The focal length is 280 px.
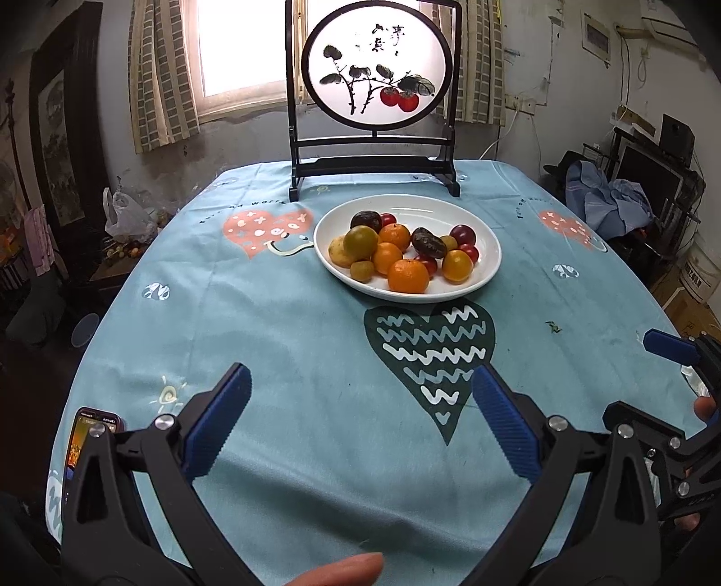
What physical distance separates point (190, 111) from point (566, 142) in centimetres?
185.6

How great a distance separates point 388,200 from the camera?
1.515 ft

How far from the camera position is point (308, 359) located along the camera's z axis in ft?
0.844

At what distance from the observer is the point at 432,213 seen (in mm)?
448

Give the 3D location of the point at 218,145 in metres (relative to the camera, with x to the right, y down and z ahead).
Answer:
(-0.646, -0.636, 1.021)

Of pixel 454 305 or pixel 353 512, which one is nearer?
pixel 353 512

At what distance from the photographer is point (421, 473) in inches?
6.88

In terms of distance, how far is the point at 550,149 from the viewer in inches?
42.88

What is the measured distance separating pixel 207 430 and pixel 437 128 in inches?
51.66

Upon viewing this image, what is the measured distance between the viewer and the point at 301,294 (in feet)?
1.055

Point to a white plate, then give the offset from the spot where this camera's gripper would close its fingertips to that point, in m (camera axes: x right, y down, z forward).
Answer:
(469,217), offset (0.175, -0.145, 0.282)

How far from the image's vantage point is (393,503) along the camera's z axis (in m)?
0.157

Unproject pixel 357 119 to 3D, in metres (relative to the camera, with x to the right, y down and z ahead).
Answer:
(-0.007, -0.349, 0.508)

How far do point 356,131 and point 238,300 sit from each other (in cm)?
102.6

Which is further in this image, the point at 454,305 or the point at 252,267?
the point at 252,267

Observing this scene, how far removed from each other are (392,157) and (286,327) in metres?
0.456

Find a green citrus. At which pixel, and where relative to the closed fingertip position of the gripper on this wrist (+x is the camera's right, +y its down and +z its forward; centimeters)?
(361, 241), offset (0.1, -8.4, 17.7)

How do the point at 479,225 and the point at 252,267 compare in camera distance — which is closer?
the point at 252,267

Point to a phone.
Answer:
[77,442]

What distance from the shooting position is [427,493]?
0.530ft

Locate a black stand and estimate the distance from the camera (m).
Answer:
(376, 77), 0.441 m
